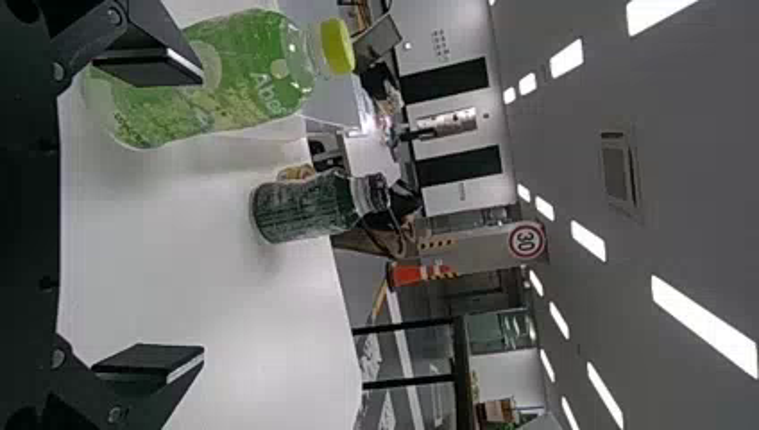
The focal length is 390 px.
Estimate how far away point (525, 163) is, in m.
8.806
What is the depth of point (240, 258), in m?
0.359
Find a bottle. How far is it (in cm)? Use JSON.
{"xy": [267, 60], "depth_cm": 20.6}
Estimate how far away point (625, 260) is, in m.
4.282
